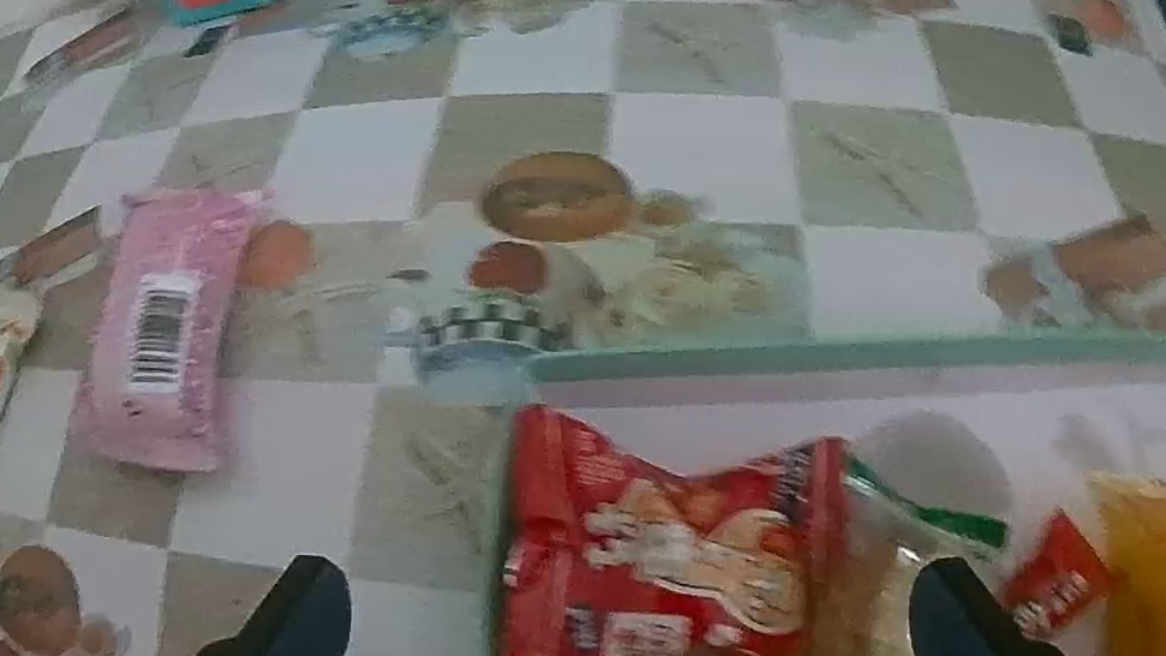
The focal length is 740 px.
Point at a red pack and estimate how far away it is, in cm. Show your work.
Location: (631, 558)
Opposite edges: (508, 555), (813, 574)
Span in the image = √((813 − 508)² + (574 − 555)²) = 306 px
True span ≈ 7.0 cm
Depth = focal length × true span / span in the image = 740 × 7.0 / 306 = 16.9 cm
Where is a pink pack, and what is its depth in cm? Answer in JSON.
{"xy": [144, 406], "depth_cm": 19.0}
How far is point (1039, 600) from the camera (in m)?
0.166
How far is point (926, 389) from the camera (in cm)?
20.5
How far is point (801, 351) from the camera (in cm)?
19.0
